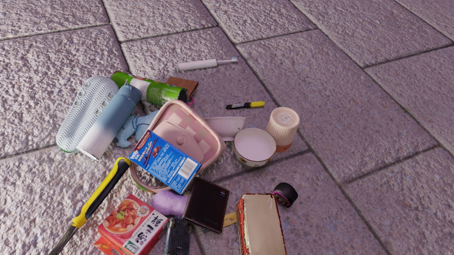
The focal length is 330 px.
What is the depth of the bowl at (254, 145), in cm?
87.3
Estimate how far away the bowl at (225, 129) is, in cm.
90.2
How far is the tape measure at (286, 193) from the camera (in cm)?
79.6
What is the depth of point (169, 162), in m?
0.76
